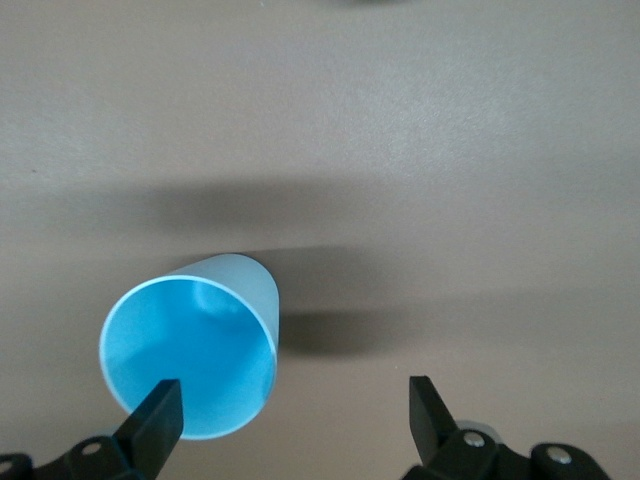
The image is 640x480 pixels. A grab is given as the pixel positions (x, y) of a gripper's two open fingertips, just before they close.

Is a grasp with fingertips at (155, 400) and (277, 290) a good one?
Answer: Yes

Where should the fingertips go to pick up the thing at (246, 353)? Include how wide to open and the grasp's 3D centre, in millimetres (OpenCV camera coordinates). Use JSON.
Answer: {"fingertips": [[125, 282], [278, 384]], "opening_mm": 90, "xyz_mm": [-59, 46, 190]}

